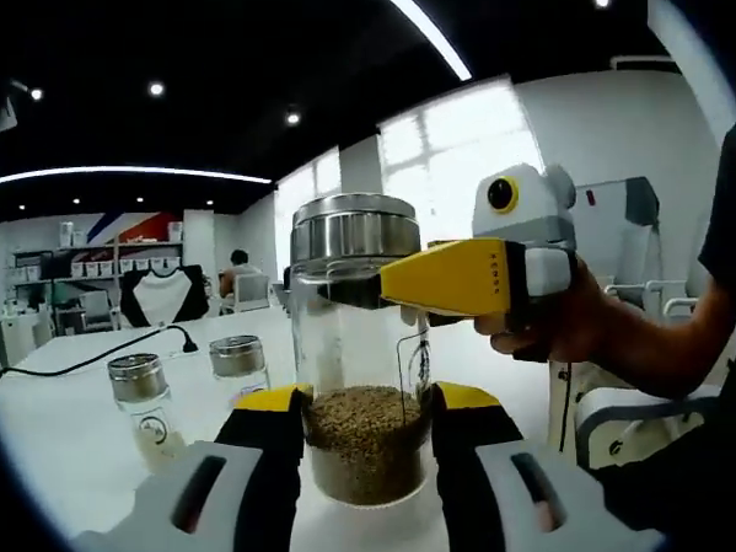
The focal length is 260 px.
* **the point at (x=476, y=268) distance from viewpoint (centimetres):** 8
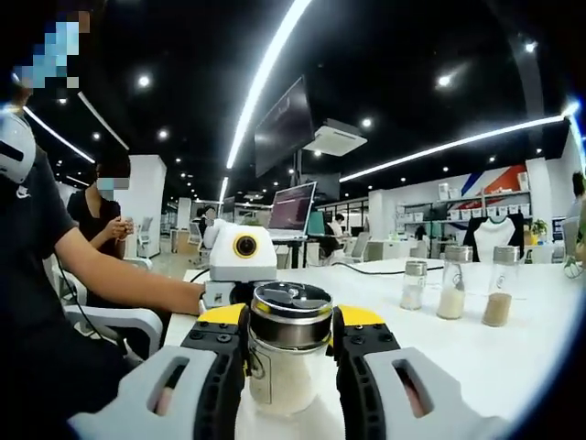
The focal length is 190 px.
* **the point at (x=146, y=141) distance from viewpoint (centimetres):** 326
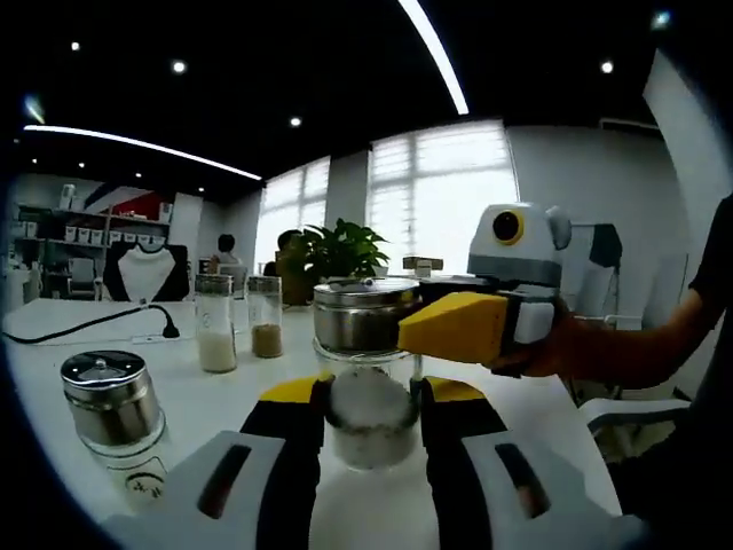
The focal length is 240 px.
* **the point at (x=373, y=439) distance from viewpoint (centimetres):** 9
